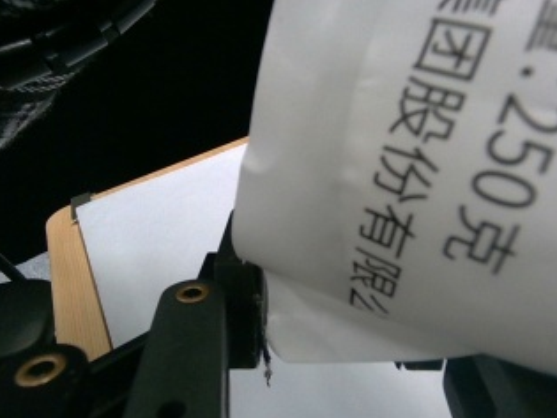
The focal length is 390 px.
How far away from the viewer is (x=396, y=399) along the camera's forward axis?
186mm

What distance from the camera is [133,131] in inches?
30.39

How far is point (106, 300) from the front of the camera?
0.285m

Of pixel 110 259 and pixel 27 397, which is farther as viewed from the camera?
pixel 110 259

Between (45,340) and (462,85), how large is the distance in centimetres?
36.6

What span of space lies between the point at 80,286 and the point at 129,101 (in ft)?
1.696

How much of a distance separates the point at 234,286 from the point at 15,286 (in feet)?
1.160

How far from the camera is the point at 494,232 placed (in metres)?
0.049

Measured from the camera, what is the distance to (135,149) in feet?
2.601

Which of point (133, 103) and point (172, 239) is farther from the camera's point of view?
point (133, 103)

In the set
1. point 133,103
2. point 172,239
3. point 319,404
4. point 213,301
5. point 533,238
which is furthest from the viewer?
point 133,103

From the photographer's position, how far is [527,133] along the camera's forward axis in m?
0.046

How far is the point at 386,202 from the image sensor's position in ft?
0.180

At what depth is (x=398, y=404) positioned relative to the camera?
7.23 inches

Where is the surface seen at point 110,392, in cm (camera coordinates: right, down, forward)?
(-3.0, 3.3, 6.8)

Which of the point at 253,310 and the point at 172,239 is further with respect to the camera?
the point at 172,239

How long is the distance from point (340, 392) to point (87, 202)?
12.30 inches

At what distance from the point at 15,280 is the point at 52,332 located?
71 mm

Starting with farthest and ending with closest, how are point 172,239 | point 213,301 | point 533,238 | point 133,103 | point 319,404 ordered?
point 133,103 → point 172,239 → point 319,404 → point 213,301 → point 533,238

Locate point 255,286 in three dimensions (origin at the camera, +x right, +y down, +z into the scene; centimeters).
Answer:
(-0.5, 1.6, 8.1)

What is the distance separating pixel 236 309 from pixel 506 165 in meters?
0.058

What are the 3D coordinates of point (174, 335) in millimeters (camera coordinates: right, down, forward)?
(-18, 21, 65)

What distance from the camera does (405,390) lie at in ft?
0.619
